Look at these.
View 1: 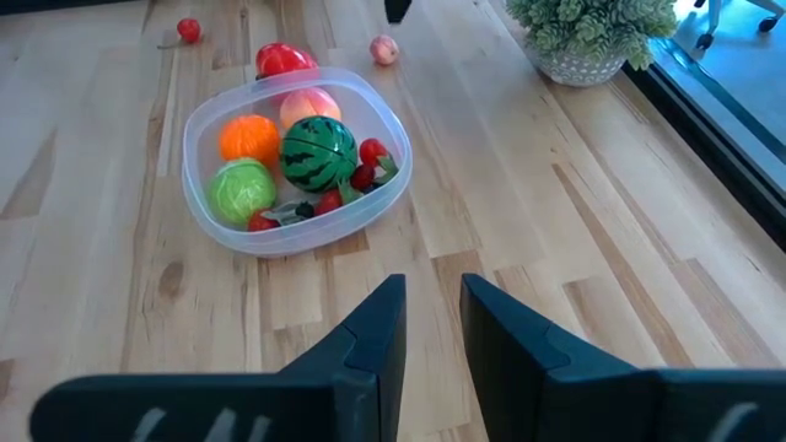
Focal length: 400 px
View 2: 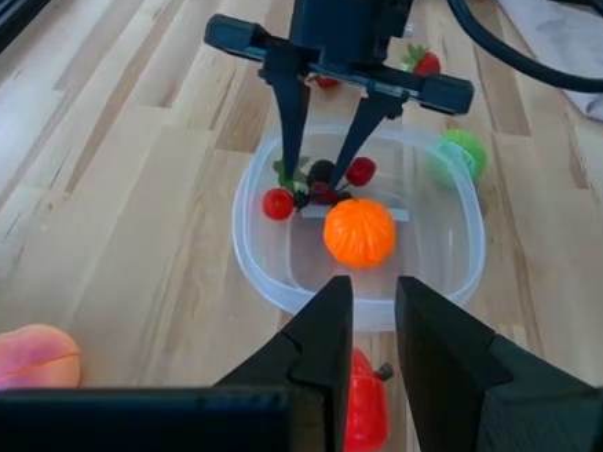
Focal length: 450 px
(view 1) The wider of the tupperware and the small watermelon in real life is the tupperware.
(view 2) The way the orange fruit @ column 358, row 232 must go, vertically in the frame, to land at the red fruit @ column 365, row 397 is down.
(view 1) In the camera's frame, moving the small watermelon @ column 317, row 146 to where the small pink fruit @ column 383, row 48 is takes 1.7 in to the right, 5.4 in up and 5.8 in forward.
